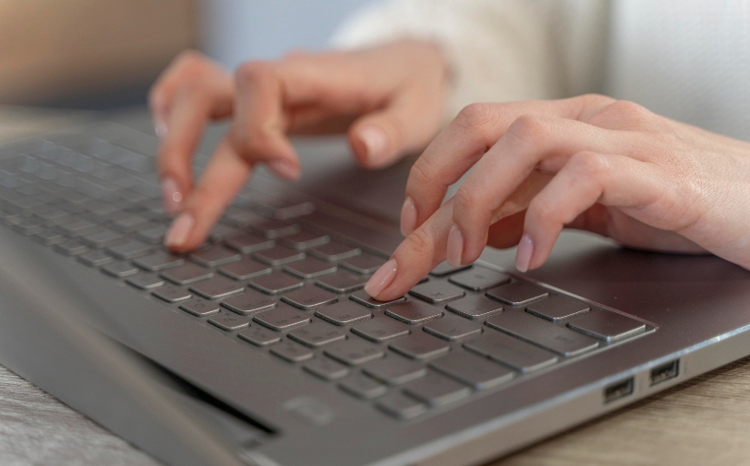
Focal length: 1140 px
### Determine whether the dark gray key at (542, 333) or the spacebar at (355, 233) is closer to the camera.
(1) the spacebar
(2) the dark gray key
2

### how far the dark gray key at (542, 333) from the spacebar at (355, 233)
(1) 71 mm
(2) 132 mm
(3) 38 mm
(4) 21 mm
2

